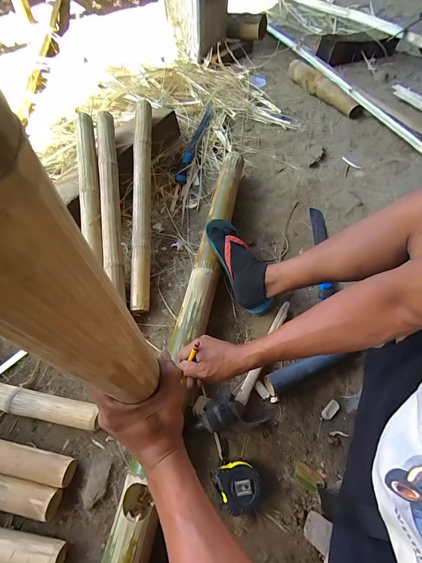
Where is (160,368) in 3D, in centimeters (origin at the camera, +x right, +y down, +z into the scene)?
(-5.3, 9.2, 29.4)

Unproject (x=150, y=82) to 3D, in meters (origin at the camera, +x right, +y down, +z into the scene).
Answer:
(-0.245, -0.807, 1.137)

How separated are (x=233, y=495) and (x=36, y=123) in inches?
59.28

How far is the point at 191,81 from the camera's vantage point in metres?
1.18

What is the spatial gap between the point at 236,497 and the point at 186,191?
0.85m

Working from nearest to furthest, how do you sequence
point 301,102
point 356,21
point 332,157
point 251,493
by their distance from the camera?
point 251,493 → point 332,157 → point 301,102 → point 356,21

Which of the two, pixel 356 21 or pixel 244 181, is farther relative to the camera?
pixel 356 21

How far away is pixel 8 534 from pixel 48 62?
1644 mm

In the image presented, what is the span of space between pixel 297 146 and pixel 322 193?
27.1 cm

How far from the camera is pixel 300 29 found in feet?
5.74

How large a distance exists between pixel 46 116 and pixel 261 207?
1030 millimetres

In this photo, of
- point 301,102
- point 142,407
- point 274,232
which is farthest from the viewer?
point 301,102

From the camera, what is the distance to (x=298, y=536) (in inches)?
20.04

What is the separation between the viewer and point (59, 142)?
3.505 feet

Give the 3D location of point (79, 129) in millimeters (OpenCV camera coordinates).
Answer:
(-383, -445, 816)

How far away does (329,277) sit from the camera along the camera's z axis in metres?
0.56

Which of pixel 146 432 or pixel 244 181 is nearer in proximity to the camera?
pixel 146 432

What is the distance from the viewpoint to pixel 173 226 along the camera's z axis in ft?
2.90

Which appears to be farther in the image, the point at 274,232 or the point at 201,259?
the point at 274,232

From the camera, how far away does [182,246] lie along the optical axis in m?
0.84

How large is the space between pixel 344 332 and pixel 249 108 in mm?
1162

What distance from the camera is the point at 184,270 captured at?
79.6cm

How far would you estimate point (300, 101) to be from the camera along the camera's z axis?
4.307ft
